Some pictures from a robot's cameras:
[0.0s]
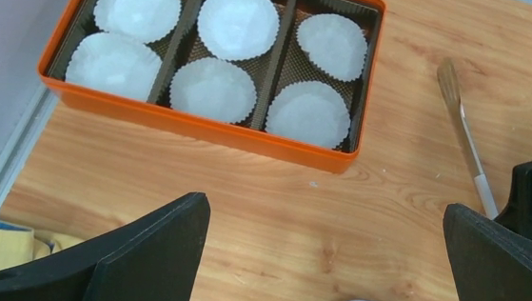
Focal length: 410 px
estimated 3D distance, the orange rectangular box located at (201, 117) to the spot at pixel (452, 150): 11.4 inches
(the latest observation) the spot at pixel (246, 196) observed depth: 17.4 inches
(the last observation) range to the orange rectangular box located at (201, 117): 16.1 inches
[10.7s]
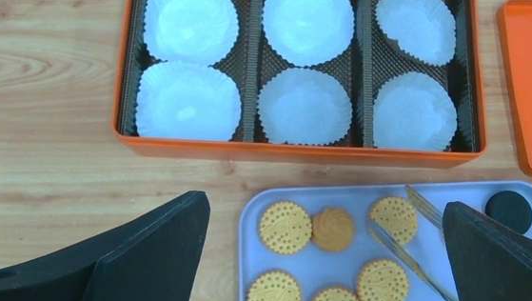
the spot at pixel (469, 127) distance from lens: 14.4 inches
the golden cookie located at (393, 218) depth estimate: 14.6 inches
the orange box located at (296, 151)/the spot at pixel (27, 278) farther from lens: the orange box located at (296, 151)
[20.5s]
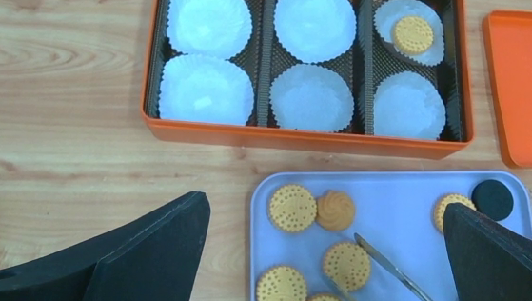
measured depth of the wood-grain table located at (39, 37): 17.5 inches
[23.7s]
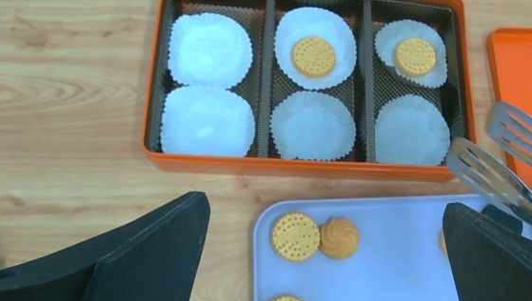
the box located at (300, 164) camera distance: 15.0 inches
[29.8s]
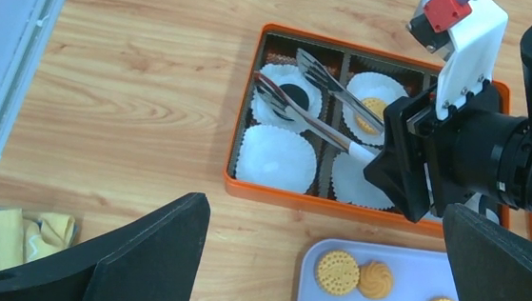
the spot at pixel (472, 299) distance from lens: 4.3 inches
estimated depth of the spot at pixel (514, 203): 9.1 inches
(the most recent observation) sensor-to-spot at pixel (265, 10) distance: 22.0 inches
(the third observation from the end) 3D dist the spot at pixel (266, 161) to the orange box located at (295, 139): 1.9 inches
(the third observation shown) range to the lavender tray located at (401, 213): 16.4 inches
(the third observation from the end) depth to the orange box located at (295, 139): 15.5 inches
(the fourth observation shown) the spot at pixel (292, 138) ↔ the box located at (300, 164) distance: 1.6 inches
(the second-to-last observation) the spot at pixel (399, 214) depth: 16.4 inches
